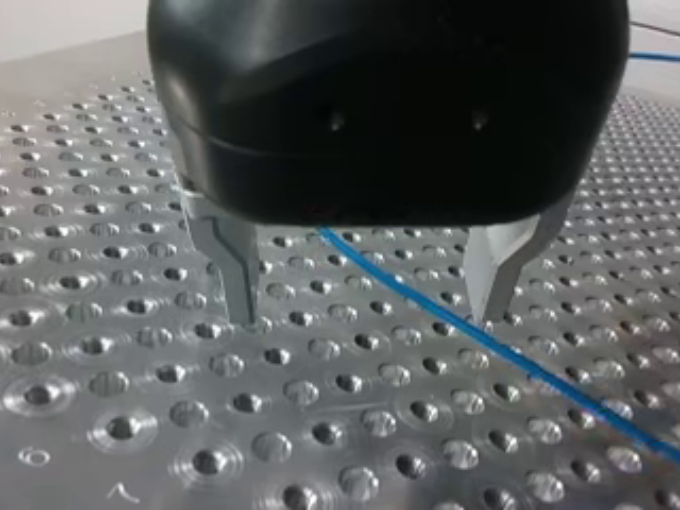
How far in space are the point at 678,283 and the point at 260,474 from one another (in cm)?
20.5

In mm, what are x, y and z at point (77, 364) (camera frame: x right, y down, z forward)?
(-61, 25, 148)

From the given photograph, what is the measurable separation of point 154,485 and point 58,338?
5.1 centimetres

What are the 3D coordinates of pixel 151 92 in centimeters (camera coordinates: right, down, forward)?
(-9.6, -8.3, 32.9)

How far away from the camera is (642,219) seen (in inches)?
12.72

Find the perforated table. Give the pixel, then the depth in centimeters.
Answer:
(18, 319), 15.7 centimeters

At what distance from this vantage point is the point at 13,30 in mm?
1352

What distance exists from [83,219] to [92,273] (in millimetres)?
31

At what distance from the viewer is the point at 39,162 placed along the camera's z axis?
0.233 m

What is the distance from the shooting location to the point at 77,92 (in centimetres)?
30.6

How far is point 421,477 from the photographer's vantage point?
0.142 m

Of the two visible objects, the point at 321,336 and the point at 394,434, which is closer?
the point at 394,434

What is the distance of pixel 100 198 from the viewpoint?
8.66 inches

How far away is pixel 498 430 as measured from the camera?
162 mm

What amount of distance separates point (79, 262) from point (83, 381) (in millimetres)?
51

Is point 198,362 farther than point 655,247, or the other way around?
point 655,247

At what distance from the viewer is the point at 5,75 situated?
0.306 meters

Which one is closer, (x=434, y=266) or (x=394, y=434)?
(x=394, y=434)
